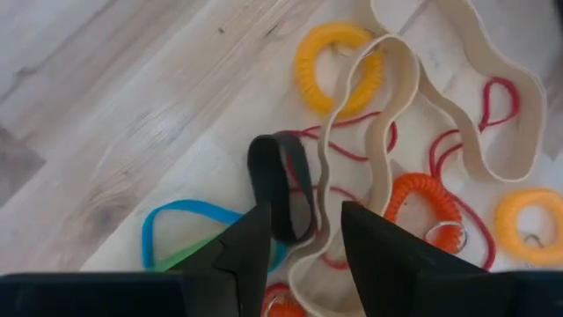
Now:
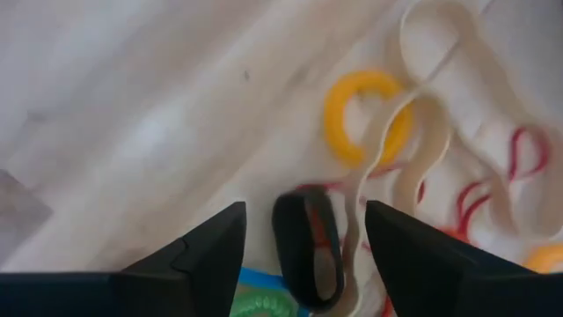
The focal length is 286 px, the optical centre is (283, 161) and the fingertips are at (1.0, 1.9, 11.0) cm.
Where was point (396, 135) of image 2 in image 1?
[366, 85]
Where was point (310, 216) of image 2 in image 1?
[284, 161]
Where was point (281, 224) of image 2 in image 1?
[257, 166]
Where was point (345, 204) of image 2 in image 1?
[318, 149]
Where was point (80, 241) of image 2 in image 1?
[70, 187]
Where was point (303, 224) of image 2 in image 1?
[279, 169]
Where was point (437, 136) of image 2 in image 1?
[408, 86]
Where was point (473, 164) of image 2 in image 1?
[445, 113]
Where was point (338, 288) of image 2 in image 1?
[311, 223]
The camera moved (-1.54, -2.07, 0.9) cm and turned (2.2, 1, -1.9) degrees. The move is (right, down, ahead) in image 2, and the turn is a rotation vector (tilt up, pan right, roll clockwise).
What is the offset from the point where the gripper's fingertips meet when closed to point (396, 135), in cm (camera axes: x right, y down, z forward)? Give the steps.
In image 1: (366, 85)
Lens distortion: small
Without the rotation = (366, 85) rotated by (-2.2, -1, 1.9) degrees = (362, 100)
Parallax in y = 100 - 135 = -35 px
Pixels from centre = 100 - 161 = -61 px
Depth = (focal length * move down - pixels from centre * move ahead) / parallax = (286 * (-2.07) - (-61) * 0.9) / (-35) = (-592.02 - (-54.9)) / (-35) = -537.12 / (-35) = 15.3 cm
Right of the camera = (x - centre x) * depth / focal length = (396 - 283) * 15.3 / 286 = 6.0 cm
Down from the camera = (y - centre y) * depth / focal length = (135 - 161) * 15.3 / 286 = -1.4 cm
Offset = (right, down, depth) - fingertips = (6.0, -1.4, 15.3) - (1.0, 1.9, 11.0) = (5.0, -3.3, 4.3) cm
Between the fingers? no
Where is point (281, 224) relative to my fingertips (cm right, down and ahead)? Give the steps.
In image 1: (257, 166)
Lens distortion: small
Without the rotation = (257, 166) rotated by (-2.2, -1, 1.9) degrees = (252, 176)
Parallax in y = 176 - 224 = -48 px
Pixels from centre = 176 - 161 = 15 px
Depth = (focal length * move down - pixels from centre * move ahead) / parallax = (286 * (-2.07) - 15 * 0.9) / (-48) = (-592.02 - 13.5) / (-48) = -605.52 / (-48) = 12.6 cm
Right of the camera = (x - centre x) * depth / focal length = (281 - 283) * 12.6 / 286 = -0.1 cm
Down from the camera = (y - centre y) * depth / focal length = (224 - 161) * 12.6 / 286 = 2.8 cm
Offset = (right, down, depth) - fingertips = (-0.1, 2.8, 12.6) - (1.0, 1.9, 11.0) = (-1.1, 0.9, 1.6) cm
Between the fingers? maybe
